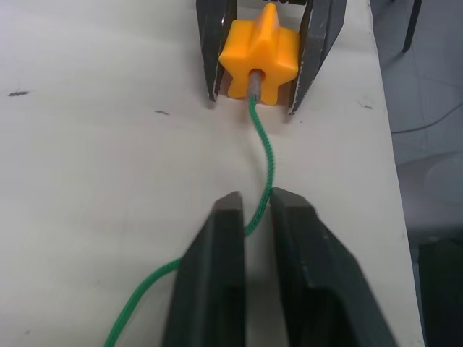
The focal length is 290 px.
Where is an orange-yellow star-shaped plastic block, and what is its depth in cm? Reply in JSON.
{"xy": [259, 45], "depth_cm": 10.8}
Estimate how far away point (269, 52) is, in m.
0.109
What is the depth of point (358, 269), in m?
0.066
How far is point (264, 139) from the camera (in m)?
0.117
